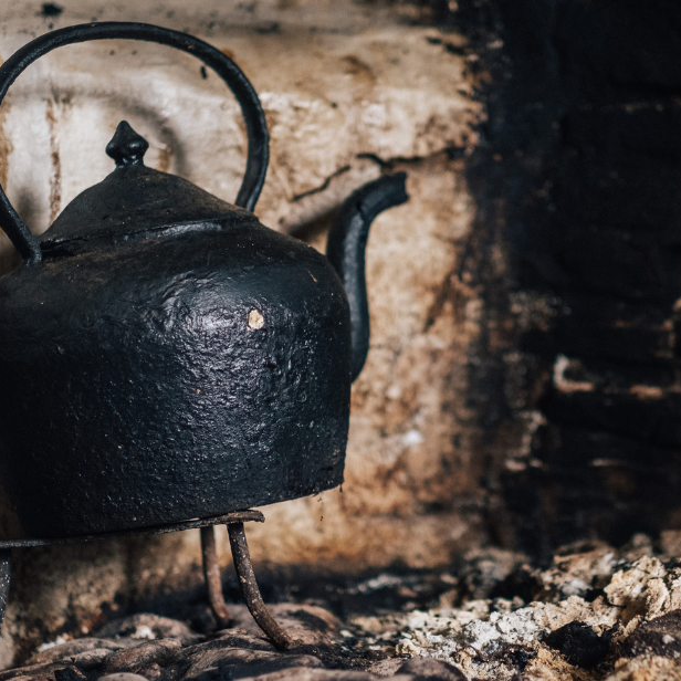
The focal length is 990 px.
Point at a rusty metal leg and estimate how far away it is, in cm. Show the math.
Position in the image: (254, 589)
Edge pixels: (229, 525), (280, 650)
Span in the image = sqrt((280 - 229)^2 + (650 - 525)^2) = 135 px
Physical span ≈ 9.1 cm
Distance = focal length * physical span / span in the image = 990 * 9.1 / 135 = 66.7 cm
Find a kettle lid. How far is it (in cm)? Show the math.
Position in the image: (135, 198)
Edge pixels: (45, 230), (254, 216)
Span in the image = sqrt((254 - 45)^2 + (230 - 216)^2) = 209 px
Physical span ≈ 13.5 cm
Distance = focal length * physical span / span in the image = 990 * 13.5 / 209 = 63.9 cm
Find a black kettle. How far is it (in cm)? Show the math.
Position in the image: (161, 334)
Edge pixels: (155, 523), (176, 33)
Span in the image = sqrt((176 - 155)^2 + (523 - 33)^2) = 490 px
Physical span ≈ 29.8 cm
Distance = focal length * physical span / span in the image = 990 * 29.8 / 490 = 60.2 cm
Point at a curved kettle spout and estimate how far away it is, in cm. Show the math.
Position in the image: (354, 251)
Edge pixels: (352, 379), (374, 180)
Span in the image = sqrt((374 - 352)^2 + (379 - 180)^2) = 200 px
Physical span ≈ 15.2 cm
Distance = focal length * physical span / span in the image = 990 * 15.2 / 200 = 75.2 cm
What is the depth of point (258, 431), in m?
0.605
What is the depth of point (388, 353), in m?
0.888
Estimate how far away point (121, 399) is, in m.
0.580
